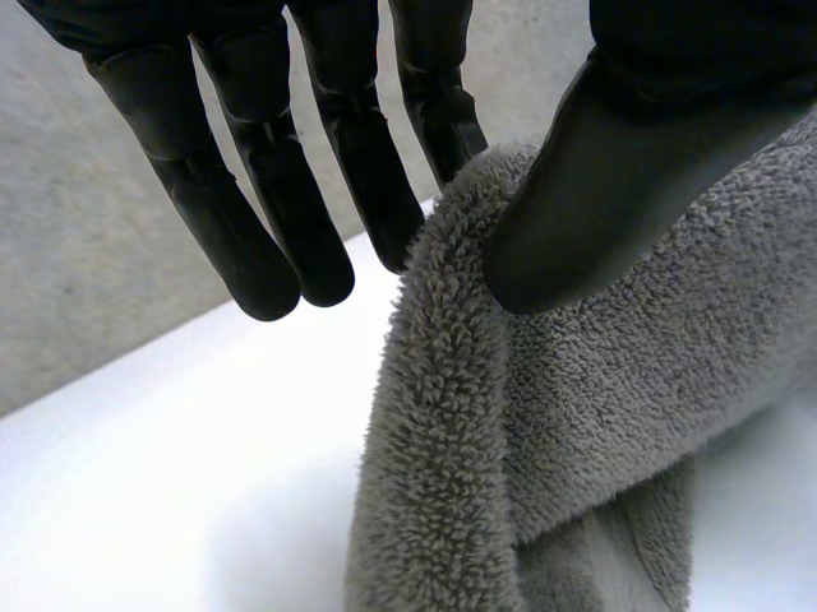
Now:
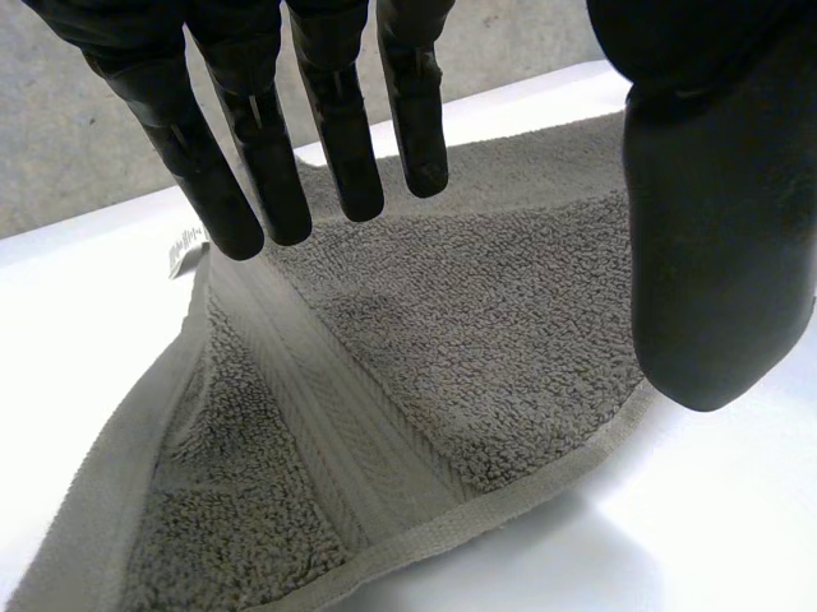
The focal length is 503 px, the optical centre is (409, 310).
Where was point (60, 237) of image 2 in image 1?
[43, 425]
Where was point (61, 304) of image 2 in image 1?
[47, 544]
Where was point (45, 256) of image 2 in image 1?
[27, 459]
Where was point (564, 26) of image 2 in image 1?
[529, 105]
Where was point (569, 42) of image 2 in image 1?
[537, 119]
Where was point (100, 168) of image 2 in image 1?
[79, 335]
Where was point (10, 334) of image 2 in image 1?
out of view
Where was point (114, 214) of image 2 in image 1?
[99, 385]
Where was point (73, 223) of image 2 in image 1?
[56, 401]
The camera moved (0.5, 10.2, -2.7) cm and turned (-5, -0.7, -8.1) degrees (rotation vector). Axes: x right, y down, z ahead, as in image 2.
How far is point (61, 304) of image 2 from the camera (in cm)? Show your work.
Same point in image 1: (47, 544)
Lens distortion: small
With the camera's turn undone = (47, 544) rotated by (5, 0.7, 8.1) degrees = (42, 441)
Disparity in y = 441 - 304 = 137 px
Pixels from centre = 441 - 310 = 131 px
Depth = (focal length · move down - pixels from centre · move ahead) / disparity = (503 · 10.2 - 131 · (-2.7)) / 137 = (5130.6 - (-353.7)) / 137 = 5484.3 / 137 = 40.0 cm
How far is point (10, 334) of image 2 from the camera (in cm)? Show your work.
Same point in image 1: out of view, so can't triangulate
Depth by eye ≈ 35.8 cm
